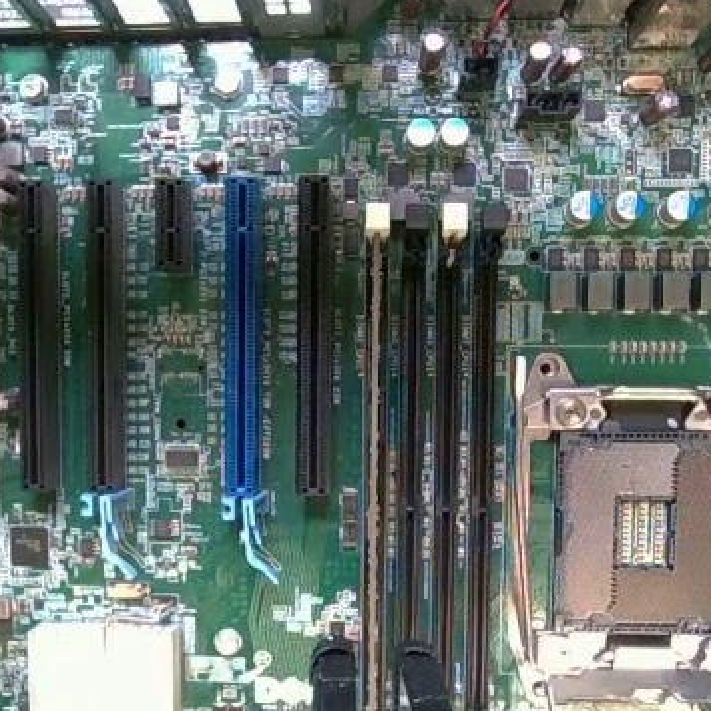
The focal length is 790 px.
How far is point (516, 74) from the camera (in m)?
0.222
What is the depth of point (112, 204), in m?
0.225
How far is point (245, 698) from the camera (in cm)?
23.8
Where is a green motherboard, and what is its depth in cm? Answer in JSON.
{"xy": [148, 558], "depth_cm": 23.8}
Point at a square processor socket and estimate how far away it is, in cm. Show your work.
Position in the image: (644, 500)
Endpoints: (643, 630), (648, 435)
Size in pixels = sqrt((648 - 643)^2 + (630 - 435)^2) = 195 px
True size ≈ 5.7 cm
Depth = focal length * true size / size in pixels = 790 * 5.7 / 195 = 23.1 cm
